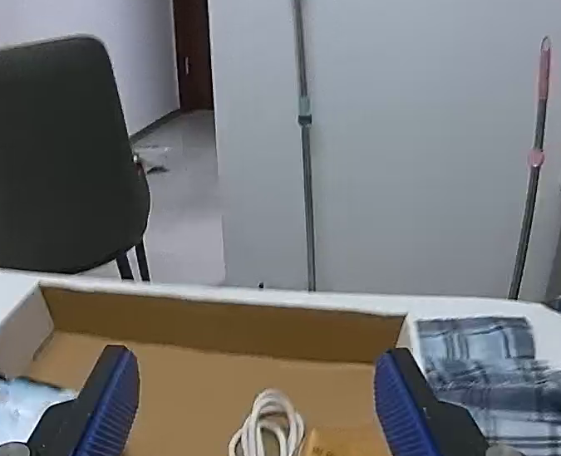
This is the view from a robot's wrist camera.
Depth to the light blue wipes pack at <12, 410>, please.
[A] 0.345 metres [B] 0.190 metres
B
Depth to point <474, 221>, please.
[A] 2.230 metres [B] 1.310 metres [C] 3.797 metres
B
Depth to the open cardboard box at <220, 326>, please.
[A] 0.304 metres [B] 0.143 metres
A
Depth to point <539, 11>, please.
[A] 1.047 metres [B] 10.912 metres [C] 2.287 metres [D] 4.996 metres
A
Depth to point <141, 85>, please.
[A] 3.525 metres [B] 6.532 metres
A
Depth to point <47, 174>, please.
[A] 2.104 metres [B] 0.978 metres
B
Work out which of point <342, 425> and point <152, 104> is closer to the camera.
[A] point <342, 425> [B] point <152, 104>
A
